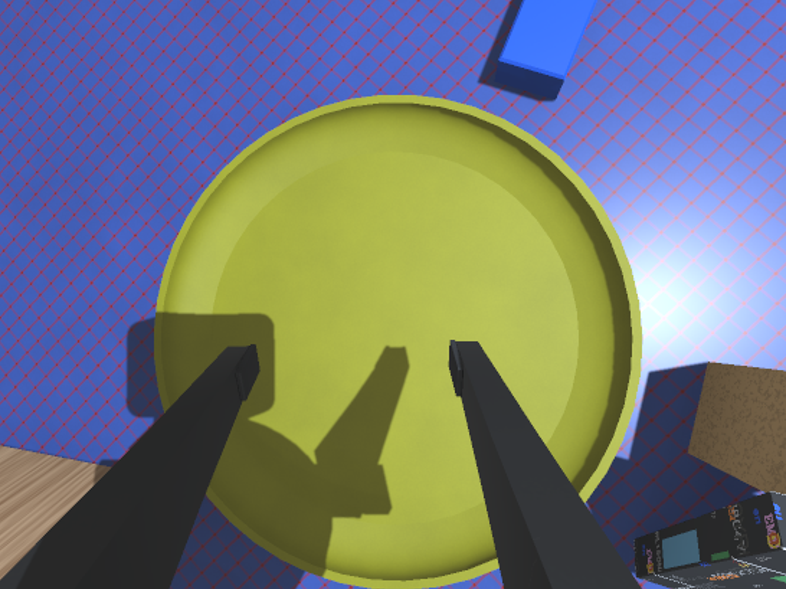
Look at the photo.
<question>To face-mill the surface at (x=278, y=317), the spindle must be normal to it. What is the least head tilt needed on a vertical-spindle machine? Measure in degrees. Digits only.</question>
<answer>0</answer>
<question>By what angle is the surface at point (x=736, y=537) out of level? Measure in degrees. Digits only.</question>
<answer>90</answer>
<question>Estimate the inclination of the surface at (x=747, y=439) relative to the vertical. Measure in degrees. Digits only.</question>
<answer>0</answer>
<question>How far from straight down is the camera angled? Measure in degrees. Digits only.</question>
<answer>9</answer>
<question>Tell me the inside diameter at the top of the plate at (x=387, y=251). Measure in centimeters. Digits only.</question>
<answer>21</answer>
